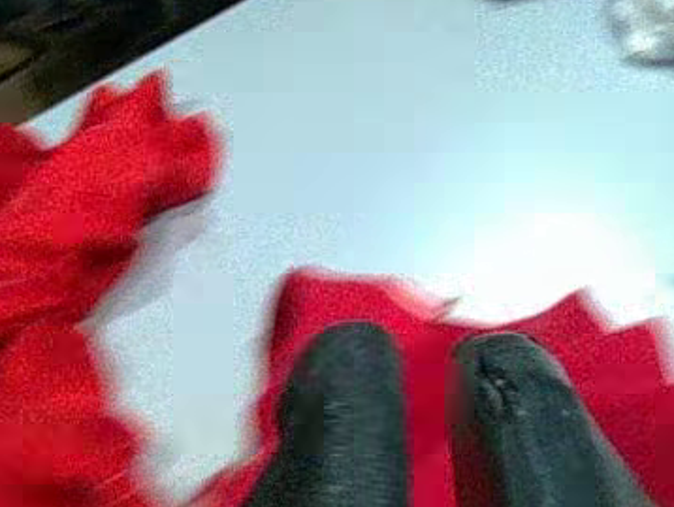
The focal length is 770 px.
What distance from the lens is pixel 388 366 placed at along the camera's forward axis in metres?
0.082

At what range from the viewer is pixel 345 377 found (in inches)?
3.07

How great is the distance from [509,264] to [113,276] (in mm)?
189

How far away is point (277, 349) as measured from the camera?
0.934 ft

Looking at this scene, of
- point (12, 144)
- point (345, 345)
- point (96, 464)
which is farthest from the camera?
point (12, 144)

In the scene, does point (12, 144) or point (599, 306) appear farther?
point (12, 144)

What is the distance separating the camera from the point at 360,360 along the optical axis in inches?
3.23

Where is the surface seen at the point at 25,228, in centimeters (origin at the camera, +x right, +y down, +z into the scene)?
(-14.4, -1.1, 36.2)

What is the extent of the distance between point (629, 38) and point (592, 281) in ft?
0.771

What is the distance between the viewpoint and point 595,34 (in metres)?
0.505

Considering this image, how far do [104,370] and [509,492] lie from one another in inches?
11.43

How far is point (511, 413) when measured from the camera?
0.070 m

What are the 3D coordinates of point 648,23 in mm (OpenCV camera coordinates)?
(186, -136, 462)

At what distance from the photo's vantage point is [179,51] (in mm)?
651

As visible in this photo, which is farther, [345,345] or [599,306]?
[599,306]

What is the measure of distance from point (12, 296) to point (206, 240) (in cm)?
10.3

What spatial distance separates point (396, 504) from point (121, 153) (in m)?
0.391

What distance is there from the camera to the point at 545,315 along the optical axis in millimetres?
263

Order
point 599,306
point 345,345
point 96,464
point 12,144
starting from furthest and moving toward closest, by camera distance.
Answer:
point 12,144
point 599,306
point 96,464
point 345,345

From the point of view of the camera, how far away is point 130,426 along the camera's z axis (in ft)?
0.901

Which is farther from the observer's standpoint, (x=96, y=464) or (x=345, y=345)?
(x=96, y=464)

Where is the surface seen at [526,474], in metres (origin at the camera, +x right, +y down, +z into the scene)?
(0.016, 0.018, 0.062)
